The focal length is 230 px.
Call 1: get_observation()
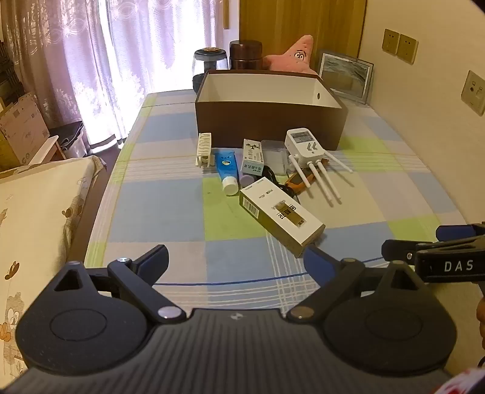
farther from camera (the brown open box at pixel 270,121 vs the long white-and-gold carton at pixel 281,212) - the brown open box
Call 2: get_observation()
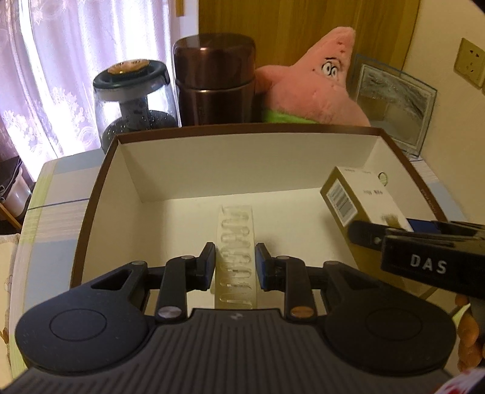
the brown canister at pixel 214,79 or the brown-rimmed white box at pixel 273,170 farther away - the brown-rimmed white box
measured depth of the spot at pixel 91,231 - 6.0 in
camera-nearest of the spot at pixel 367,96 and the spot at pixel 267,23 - the spot at pixel 267,23
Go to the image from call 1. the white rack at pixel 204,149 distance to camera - 17.7 in
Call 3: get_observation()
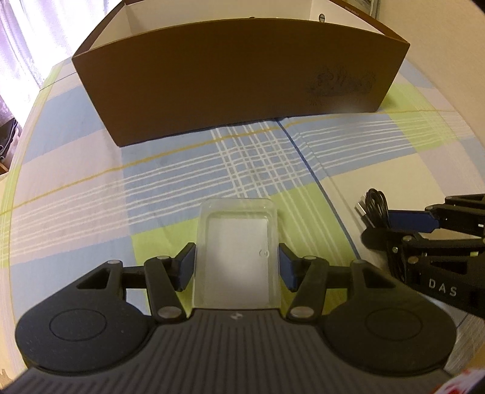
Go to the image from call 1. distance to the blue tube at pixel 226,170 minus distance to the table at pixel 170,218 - 2.3 in
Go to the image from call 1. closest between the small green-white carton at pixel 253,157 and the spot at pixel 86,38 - the small green-white carton at pixel 253,157
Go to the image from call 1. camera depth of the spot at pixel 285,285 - 12.0 in
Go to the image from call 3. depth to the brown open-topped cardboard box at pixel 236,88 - 7.6 in
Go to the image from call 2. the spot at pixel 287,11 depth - 10.8 in
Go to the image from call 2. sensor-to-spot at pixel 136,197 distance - 10.9 in
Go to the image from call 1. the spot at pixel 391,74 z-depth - 22.6 in
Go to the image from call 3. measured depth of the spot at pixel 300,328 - 2.1 in
